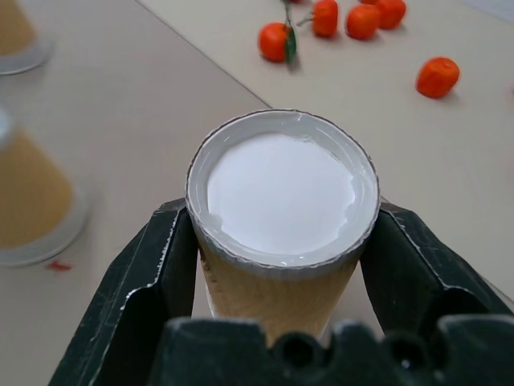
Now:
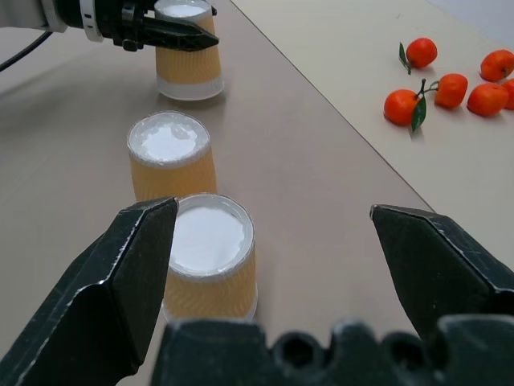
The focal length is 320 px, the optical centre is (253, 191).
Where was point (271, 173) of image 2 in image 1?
[135, 137]
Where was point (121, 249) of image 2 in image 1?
on the gripper
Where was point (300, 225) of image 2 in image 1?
[169, 185]
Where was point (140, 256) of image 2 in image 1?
on the gripper
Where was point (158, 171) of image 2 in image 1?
out of view
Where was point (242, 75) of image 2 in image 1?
[102, 37]
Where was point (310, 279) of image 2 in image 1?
hidden
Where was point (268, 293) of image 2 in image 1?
hidden
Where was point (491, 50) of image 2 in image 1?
out of view
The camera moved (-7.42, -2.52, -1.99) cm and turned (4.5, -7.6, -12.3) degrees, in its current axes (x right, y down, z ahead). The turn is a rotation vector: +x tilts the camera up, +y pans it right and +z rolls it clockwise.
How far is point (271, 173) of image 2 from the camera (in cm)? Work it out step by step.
Match in image 1: (135, 137)
Lens distortion: small
Corrected for the turn = (135, 137) rotated by (-4.5, 7.6, 12.3) degrees = (193, 146)
Disparity in x = 193 - 271 = -78 px
Pixels from centre = 193 - 253 = -60 px
Depth = (focal length * move right - pixels from centre * move ahead) / disparity = (320 * (-7.42) - (-60) * (-1.99)) / (-78) = (-2374.4 - 119.4) / (-78) = -2493.8 / (-78) = 32.0 cm
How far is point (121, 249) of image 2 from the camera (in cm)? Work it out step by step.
Match in image 1: it moves with the camera, so can't triangulate
Depth by eye: about 6.3 cm
